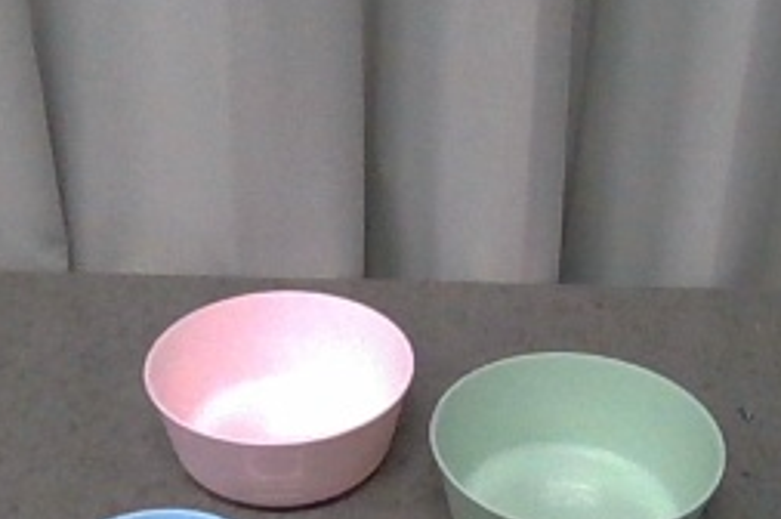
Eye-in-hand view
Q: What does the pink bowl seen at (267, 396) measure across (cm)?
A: about 11.1 cm
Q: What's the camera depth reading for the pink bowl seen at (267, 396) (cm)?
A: about 59.3 cm
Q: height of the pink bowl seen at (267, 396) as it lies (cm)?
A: about 4.6 cm
